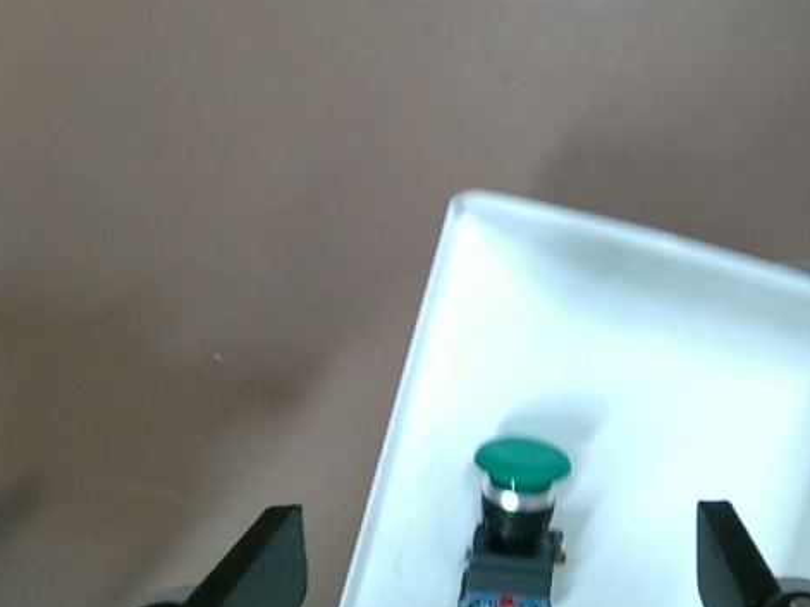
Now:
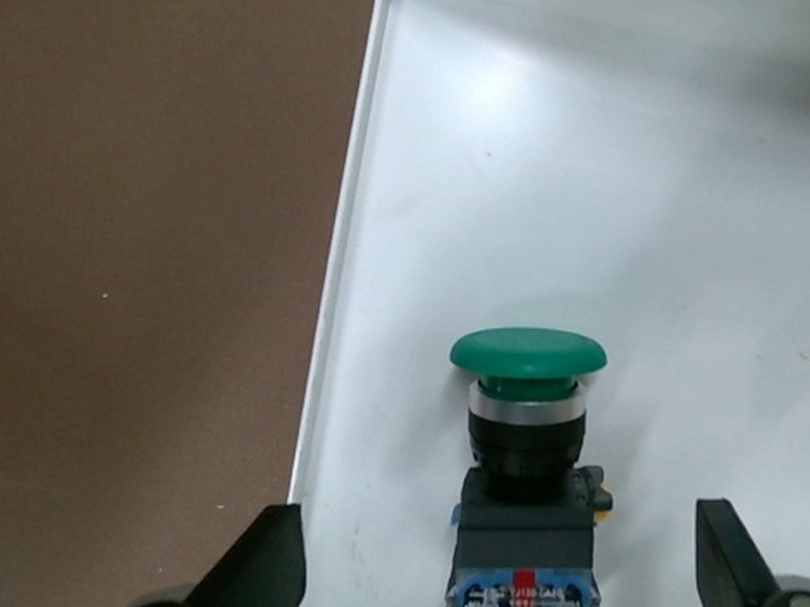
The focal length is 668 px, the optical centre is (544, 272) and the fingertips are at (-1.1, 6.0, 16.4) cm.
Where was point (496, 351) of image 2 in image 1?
[502, 460]
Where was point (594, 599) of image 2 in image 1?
out of view
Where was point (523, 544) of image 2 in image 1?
[508, 578]
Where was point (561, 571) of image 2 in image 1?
[530, 597]
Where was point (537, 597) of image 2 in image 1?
out of view
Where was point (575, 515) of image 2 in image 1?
[541, 563]
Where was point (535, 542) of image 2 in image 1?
[515, 578]
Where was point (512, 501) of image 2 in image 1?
[503, 551]
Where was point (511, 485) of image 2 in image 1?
[504, 543]
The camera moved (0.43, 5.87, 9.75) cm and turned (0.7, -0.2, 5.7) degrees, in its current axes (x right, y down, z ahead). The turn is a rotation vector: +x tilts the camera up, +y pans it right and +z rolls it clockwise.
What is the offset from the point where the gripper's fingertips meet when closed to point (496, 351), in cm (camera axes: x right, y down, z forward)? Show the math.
Same point in image 1: (502, 460)
Lens distortion: small
Corrected for the turn = (502, 460) rotated by (-0.7, 0.2, -5.7) degrees = (524, 472)
Disparity in y = 472 - 351 = 121 px
Pixels from centre = 472 - 272 = 200 px
Depth = (focal length · move down - pixels from centre · move ahead) / disparity = (668 · 5.87 - 200 · 9.75) / 121 = (3921.16 - 1950) / 121 = 1971.16 / 121 = 16.3 cm
Right of the camera = (x - centre x) · depth / focal length = (496 - 544) · 16.3 / 668 = -1.2 cm
Down from the camera = (y - centre y) · depth / focal length = (351 - 272) · 16.3 / 668 = 1.9 cm
From the fingertips = (right, down, depth) - fingertips = (-1.2, 1.9, 16.3) - (-1.1, 6.0, 16.4) = (-0.1, -4.1, -0.1) cm
Between the fingers? no
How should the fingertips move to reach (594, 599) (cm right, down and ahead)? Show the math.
Same point in image 1: out of view, so can't triangulate
Estimated depth ≈ 15.7 cm
Right of the camera = (x - centre x) · depth / focal length = (594 - 544) · 15.7 / 668 = 1.2 cm
Down from the camera = (y - centre y) · depth / focal length = (599 - 272) · 15.7 / 668 = 7.7 cm
From the fingertips = (right, down, depth) - fingertips = (1.2, 7.7, 15.7) - (-1.1, 6.0, 16.4) = (2.3, 1.7, -0.7) cm
Between the fingers? maybe
